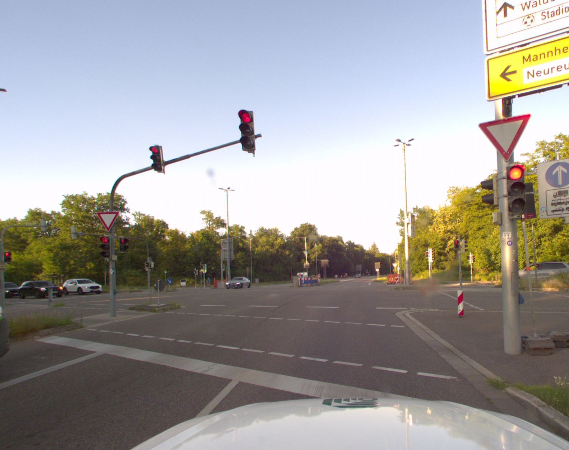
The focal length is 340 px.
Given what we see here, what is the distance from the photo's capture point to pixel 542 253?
110ft

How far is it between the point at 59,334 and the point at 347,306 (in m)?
9.10

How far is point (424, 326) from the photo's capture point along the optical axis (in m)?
8.13

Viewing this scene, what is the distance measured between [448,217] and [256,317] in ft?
192

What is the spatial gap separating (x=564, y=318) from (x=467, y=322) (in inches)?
99.0

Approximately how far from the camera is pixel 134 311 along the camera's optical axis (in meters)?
15.7

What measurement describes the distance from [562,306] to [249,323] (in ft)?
34.8

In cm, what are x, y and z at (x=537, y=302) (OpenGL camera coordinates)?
(950, -282, -1111)

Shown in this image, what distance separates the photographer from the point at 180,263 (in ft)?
234

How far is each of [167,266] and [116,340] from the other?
210 ft

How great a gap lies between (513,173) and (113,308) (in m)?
18.8

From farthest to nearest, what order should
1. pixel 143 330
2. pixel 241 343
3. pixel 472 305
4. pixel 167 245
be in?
1. pixel 167 245
2. pixel 472 305
3. pixel 143 330
4. pixel 241 343

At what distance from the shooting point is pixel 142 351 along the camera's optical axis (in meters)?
7.10

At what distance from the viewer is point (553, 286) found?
15.2 meters

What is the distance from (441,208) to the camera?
62.2m

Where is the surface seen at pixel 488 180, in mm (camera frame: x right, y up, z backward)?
(3735, 824, -5807)

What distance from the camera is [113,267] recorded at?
70.3 meters

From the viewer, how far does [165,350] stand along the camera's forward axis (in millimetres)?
7059

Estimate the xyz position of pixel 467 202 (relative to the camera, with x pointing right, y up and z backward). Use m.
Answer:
(28.60, 3.61, -49.81)

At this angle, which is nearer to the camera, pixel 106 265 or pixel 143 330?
pixel 143 330

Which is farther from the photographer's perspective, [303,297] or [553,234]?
[553,234]

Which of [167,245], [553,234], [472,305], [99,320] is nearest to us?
[472,305]

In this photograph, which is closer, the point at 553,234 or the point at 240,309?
the point at 240,309
